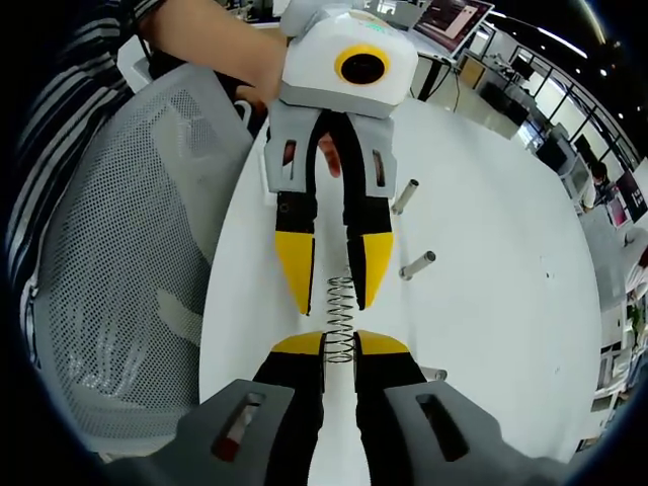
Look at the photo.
1. What's the depth of pixel (x=163, y=143) in this frame?
1: 76 mm 2: 351 mm 3: 36 mm 4: 164 mm
4
2. How far from pixel (x=192, y=196) is pixel (x=295, y=85)?
1: 193 mm 2: 118 mm
1
3. I want to know how far pixel (x=423, y=355) is from the camera.
1: 93 mm 2: 65 mm 3: 135 mm 4: 194 mm
4
